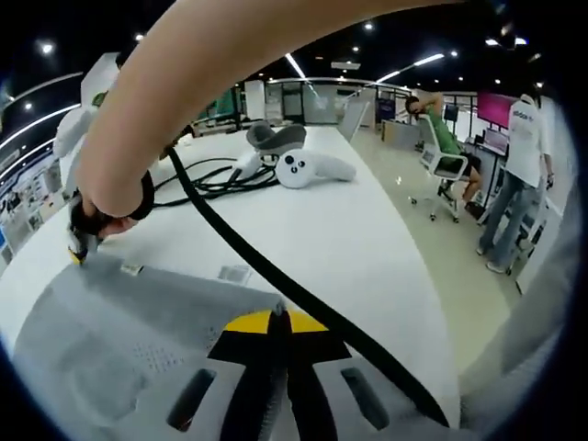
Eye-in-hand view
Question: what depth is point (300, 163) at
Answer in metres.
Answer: Along the camera's viewing axis, point (300, 163) is 0.307 metres out.

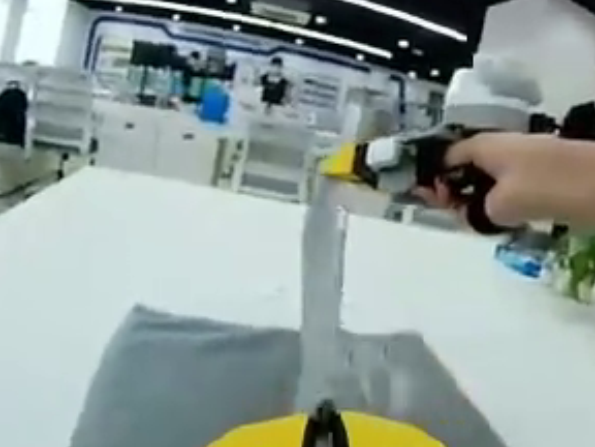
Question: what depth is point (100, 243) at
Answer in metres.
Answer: Along the camera's viewing axis, point (100, 243) is 0.639 metres out.

